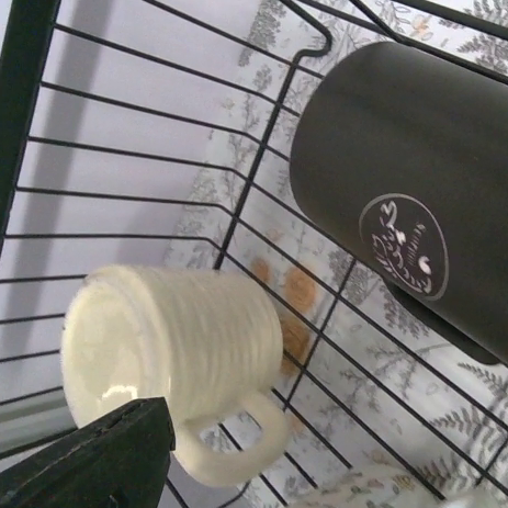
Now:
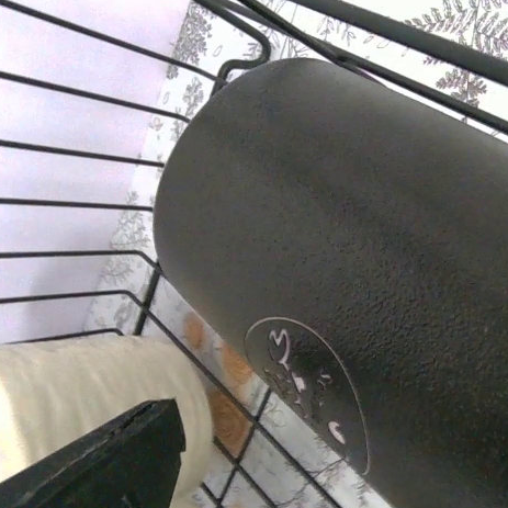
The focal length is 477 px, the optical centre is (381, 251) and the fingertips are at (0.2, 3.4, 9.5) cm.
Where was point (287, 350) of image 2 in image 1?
[394, 215]
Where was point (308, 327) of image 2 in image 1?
[410, 197]
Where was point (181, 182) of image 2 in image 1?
[312, 126]
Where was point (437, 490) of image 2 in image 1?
[490, 283]
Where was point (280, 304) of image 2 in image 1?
[392, 181]
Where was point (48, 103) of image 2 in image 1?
[156, 77]
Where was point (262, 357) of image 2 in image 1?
[374, 226]
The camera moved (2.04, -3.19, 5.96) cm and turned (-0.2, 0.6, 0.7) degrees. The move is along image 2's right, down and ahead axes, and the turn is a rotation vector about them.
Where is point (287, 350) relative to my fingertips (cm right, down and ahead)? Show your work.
Same point in image 1: (394, 215)
Lens distortion: small
With the camera's turn undone = (394, 215) rotated by (0.2, -0.6, -0.7) degrees = (389, 213)
Shift in y = 213 − 350 = -137 px
Pixels from centre = 213 − 251 = -38 px
Depth = (focal length × move down − pixels from centre × move ahead) / shift = (477 × (-3.19) − (-38) × 5.96) / (-137) = (-1521.63 − (-226.48)) / (-137) = -1295.15 / (-137) = 9.5 cm
Right of the camera = (x − centre x) × depth / focal length = (287 − 381) × 9.5 / 477 = -1.9 cm
Down from the camera = (y − centre y) × depth / focal length = (350 − 251) × 9.5 / 477 = 2.0 cm
Offset = (right, down, depth) − fingertips = (-1.9, 2.0, 9.5) − (0.2, 3.4, 9.5) = (-2.1, -1.4, 0.0) cm
Between the fingers? maybe
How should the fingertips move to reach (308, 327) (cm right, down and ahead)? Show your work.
Same point in image 1: (410, 197)
Lens distortion: small
With the camera's turn undone = (410, 197) rotated by (0.2, -0.6, -0.7) degrees = (404, 195)
Shift in y = 195 − 327 = -132 px
Pixels from centre = 195 − 251 = -56 px
Depth = (focal length × move down − pixels from centre × move ahead) / shift = (477 × (-3.19) − (-56) × 5.96) / (-132) = (-1521.63 − (-333.76)) / (-132) = -1187.87 / (-132) = 9.0 cm
Right of the camera = (x − centre x) × depth / focal length = (308 − 381) × 9.0 / 477 = -1.4 cm
Down from the camera = (y − centre y) × depth / focal length = (327 − 251) × 9.0 / 477 = 1.4 cm
Offset = (right, down, depth) − fingertips = (-1.4, 1.4, 9.0) − (0.2, 3.4, 9.5) = (-1.6, -2.0, -0.5) cm
Between the fingers? no
